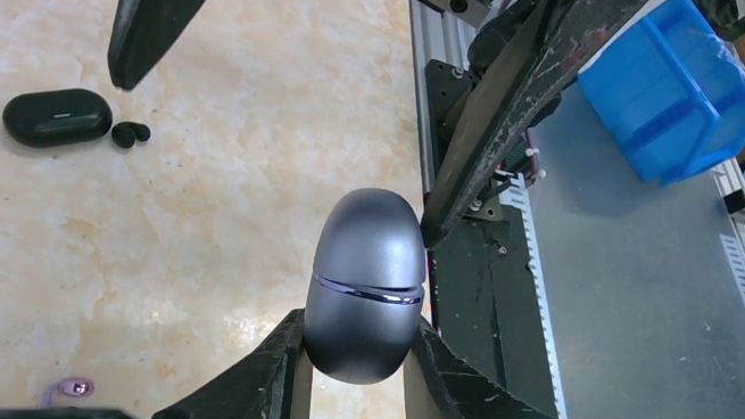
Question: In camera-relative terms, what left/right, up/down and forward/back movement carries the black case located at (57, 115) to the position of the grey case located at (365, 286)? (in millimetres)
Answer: right: 206 mm / down: 106 mm / back: 225 mm

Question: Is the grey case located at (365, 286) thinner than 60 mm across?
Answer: yes

